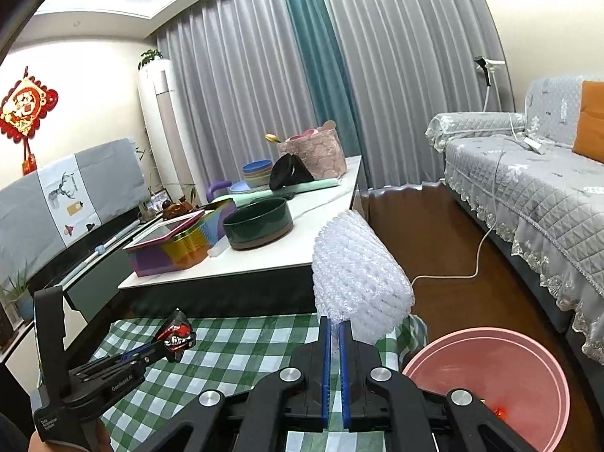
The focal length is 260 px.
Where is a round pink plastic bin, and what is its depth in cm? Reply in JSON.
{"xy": [508, 370], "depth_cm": 32.9}
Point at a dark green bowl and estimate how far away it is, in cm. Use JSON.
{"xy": [257, 224], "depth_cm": 45.6}
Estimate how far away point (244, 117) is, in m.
1.911
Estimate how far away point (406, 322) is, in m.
0.414
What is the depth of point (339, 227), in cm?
16.7
